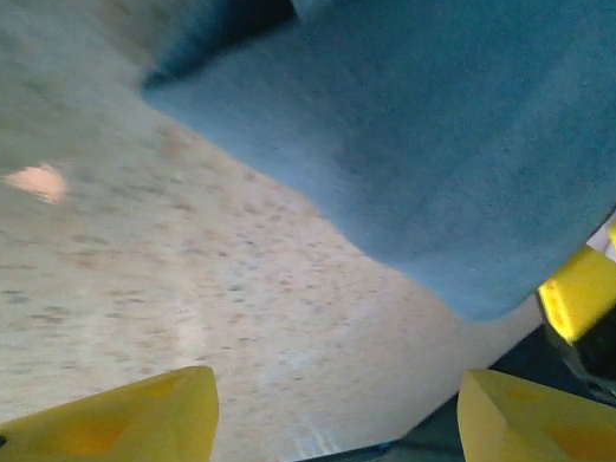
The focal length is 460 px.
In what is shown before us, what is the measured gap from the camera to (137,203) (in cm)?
10.8

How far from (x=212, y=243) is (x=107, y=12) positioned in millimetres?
69

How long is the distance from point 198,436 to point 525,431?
0.055 metres

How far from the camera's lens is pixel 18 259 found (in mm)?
102

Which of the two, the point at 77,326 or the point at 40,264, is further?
the point at 77,326

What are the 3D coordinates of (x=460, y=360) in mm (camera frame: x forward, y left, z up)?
(483, -162, -138)

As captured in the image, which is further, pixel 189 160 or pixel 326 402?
pixel 326 402

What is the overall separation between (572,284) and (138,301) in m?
0.237

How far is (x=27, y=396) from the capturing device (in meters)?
0.138

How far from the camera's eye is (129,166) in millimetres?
100

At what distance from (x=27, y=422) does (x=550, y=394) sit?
0.083 m

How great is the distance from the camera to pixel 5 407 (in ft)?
0.445

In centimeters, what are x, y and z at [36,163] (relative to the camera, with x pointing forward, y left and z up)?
(8.8, 5.1, 1.3)

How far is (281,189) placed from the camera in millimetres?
132

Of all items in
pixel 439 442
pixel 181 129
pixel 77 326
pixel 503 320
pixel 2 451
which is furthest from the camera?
pixel 439 442

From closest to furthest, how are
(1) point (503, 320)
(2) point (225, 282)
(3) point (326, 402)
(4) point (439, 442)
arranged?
1. (2) point (225, 282)
2. (3) point (326, 402)
3. (1) point (503, 320)
4. (4) point (439, 442)

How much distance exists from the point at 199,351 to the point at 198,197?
7.8 cm

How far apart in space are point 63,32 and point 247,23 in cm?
3.2

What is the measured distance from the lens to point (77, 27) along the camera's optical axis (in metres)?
0.075

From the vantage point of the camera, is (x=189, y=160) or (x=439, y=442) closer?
(x=189, y=160)

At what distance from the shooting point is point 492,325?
440 millimetres

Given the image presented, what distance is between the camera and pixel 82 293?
0.392ft

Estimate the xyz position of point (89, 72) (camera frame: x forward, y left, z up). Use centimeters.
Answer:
(8.2, 3.8, 2.8)
